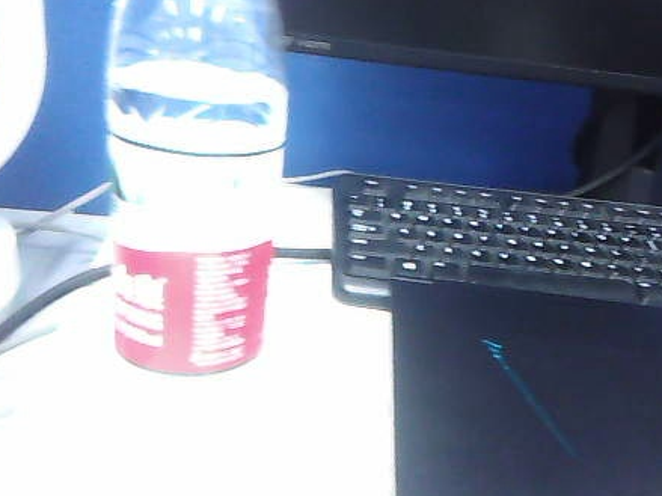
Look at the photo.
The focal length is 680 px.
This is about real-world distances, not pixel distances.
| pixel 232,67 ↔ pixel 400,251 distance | 22.7 cm |
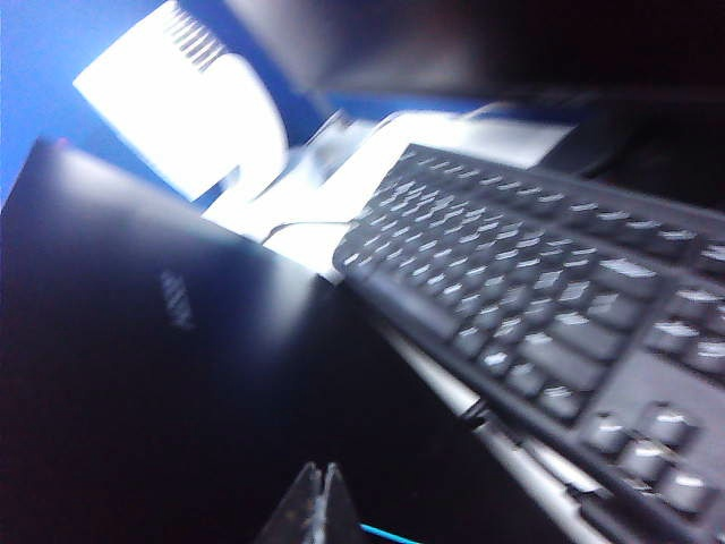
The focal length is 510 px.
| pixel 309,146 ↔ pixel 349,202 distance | 18.4 cm |
